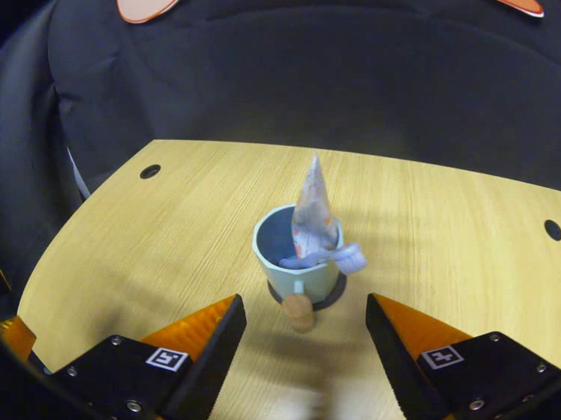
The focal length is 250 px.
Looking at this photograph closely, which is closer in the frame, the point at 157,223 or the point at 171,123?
the point at 157,223

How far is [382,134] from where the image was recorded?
349 millimetres

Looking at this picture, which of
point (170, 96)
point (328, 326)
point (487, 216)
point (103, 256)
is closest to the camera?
point (328, 326)

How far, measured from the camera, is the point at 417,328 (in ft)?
0.306

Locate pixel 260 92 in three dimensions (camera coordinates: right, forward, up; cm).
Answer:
(-3.7, 35.5, 22.1)

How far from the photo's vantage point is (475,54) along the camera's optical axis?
16.3cm

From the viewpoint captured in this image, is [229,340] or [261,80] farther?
[261,80]

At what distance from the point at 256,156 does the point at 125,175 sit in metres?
0.310

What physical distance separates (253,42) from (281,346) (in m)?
0.432

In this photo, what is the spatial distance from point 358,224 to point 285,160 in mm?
193

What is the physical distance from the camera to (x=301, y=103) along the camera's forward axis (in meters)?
0.352

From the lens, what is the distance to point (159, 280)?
0.838 feet

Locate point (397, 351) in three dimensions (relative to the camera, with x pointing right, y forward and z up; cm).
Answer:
(5.0, 8.0, -7.3)

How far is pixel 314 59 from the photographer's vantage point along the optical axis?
27.4 centimetres

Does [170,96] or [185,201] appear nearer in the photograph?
[185,201]

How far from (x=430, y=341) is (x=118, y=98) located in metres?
0.744

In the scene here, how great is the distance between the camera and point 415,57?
8.41 inches

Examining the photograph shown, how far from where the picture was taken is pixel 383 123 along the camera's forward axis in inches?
13.03

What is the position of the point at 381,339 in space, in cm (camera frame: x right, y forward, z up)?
(5.4, 10.7, -8.3)

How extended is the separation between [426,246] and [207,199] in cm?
31.2

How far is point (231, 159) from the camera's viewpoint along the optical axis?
43.2 cm

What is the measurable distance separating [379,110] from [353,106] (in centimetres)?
4.0

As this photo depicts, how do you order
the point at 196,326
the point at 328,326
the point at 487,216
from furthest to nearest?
1. the point at 487,216
2. the point at 328,326
3. the point at 196,326
